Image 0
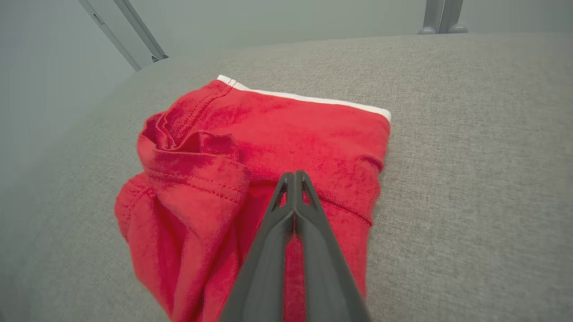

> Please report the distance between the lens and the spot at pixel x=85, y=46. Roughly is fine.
~28 inches
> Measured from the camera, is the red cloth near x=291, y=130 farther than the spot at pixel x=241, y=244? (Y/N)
Y
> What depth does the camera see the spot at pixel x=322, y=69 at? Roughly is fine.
~10 inches
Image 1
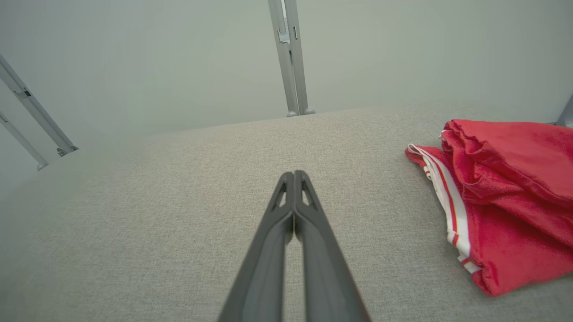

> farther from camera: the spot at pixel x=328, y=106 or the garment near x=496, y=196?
the spot at pixel x=328, y=106
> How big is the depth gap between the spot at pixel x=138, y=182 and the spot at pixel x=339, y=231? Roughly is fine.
~5 inches
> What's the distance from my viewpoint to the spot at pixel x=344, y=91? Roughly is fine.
~30 inches
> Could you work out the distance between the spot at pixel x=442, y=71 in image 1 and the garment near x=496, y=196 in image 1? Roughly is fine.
~27 inches
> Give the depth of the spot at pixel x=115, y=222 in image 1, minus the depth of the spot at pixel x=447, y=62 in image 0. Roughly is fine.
3 inches
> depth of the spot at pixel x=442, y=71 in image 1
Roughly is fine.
~28 inches
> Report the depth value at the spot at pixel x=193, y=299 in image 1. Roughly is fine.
~8 inches
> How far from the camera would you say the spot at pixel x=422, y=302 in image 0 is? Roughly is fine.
~4 inches
